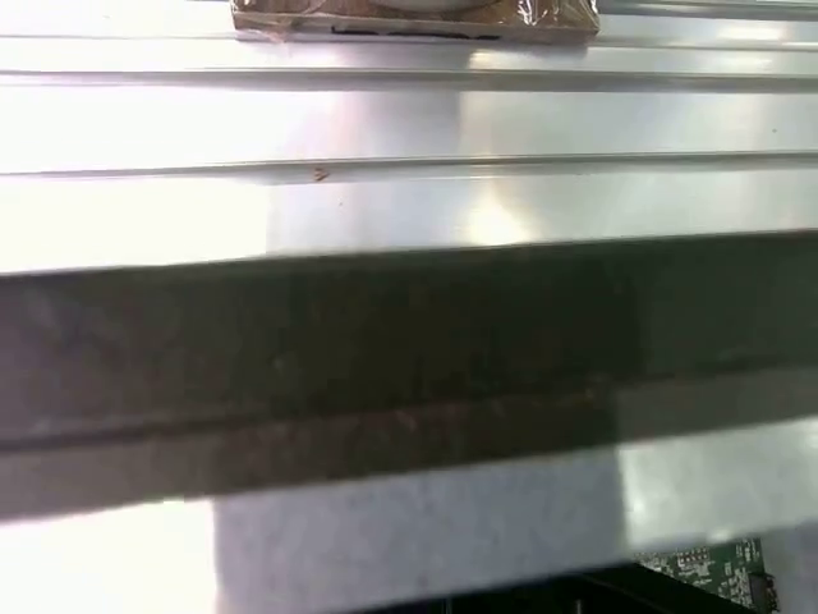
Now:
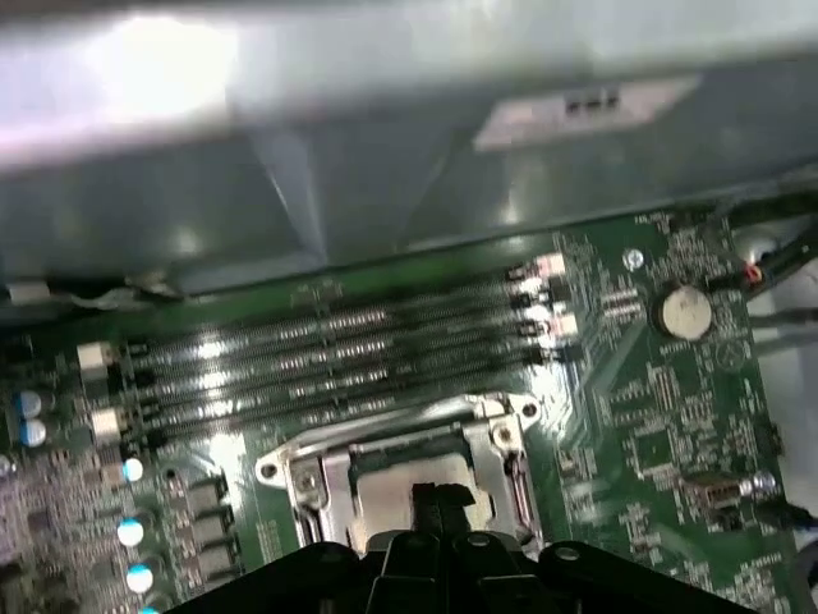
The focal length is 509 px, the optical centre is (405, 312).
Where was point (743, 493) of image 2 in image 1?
out of view
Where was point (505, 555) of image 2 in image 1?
on the gripper
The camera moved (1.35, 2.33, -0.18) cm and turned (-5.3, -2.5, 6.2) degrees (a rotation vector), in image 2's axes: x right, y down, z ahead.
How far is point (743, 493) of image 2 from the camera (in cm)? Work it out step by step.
Same point in image 1: out of view, so can't triangulate
Estimated depth ≈ 18.1 cm
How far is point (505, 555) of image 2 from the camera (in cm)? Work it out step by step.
Same point in image 1: it moves with the camera, so can't triangulate
Estimated depth ≈ 10.6 cm
